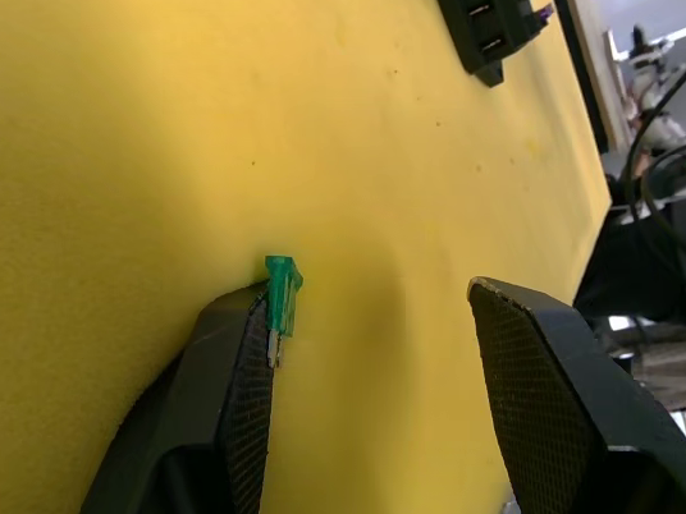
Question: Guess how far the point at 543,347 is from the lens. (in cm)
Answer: 6.9 cm

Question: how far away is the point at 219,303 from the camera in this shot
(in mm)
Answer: 84 mm

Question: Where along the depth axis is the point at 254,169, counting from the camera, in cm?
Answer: 10.3 cm

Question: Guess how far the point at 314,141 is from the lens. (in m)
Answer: 0.121 m

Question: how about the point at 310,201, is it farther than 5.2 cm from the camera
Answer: Yes

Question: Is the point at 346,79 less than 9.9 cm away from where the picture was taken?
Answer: No

